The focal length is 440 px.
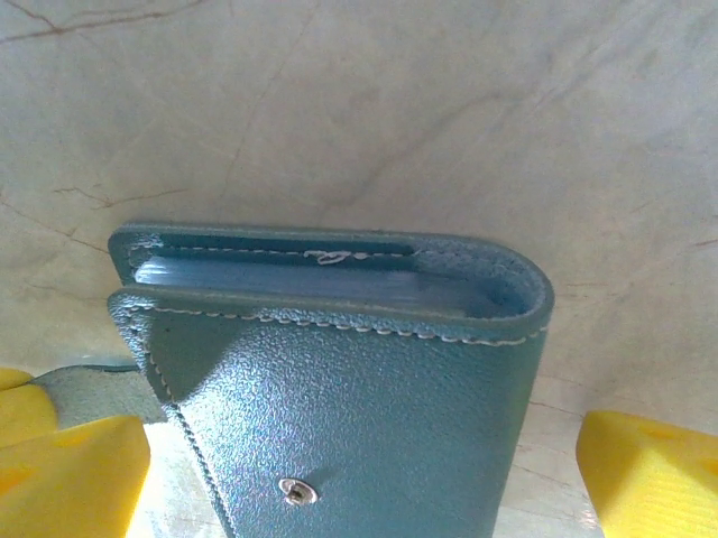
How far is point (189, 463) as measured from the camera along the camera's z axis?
0.135 metres

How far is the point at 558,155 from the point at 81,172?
0.081m

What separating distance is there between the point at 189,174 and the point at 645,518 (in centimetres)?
9.6

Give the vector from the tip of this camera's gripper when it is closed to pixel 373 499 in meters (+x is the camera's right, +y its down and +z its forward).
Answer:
(0.003, 0.014, 0.001)

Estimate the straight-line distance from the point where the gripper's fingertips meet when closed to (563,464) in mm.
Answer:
53

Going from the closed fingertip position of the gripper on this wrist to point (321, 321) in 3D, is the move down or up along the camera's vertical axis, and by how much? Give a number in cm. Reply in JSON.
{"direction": "up", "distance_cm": 2.7}

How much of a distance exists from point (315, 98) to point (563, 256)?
0.048 metres

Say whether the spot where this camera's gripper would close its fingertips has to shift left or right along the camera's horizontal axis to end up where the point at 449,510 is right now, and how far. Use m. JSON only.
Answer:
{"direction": "right", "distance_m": 0.018}

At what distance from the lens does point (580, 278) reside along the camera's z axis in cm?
7.6

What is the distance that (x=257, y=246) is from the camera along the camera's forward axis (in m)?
0.079

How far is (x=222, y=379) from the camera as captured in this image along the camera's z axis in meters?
0.079

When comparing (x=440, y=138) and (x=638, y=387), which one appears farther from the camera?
(x=638, y=387)

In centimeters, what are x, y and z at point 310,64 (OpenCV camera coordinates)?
(-0.6, -2.9, 6.2)

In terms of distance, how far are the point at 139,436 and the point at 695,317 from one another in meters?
0.109

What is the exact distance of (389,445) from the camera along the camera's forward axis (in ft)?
0.266

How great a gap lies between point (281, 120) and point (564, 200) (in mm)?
46

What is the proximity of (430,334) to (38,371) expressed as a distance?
4.47 inches

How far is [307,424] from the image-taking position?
0.082 metres

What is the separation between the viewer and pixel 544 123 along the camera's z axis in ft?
0.203

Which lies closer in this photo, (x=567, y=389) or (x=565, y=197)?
(x=565, y=197)

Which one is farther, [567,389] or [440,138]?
[567,389]

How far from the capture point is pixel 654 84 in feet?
0.187

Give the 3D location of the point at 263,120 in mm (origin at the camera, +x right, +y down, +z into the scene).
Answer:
(-14, -23, 68)

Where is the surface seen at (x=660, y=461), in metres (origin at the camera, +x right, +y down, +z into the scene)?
(0.048, 0.030, 0.069)

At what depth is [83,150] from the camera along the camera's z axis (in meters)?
0.077
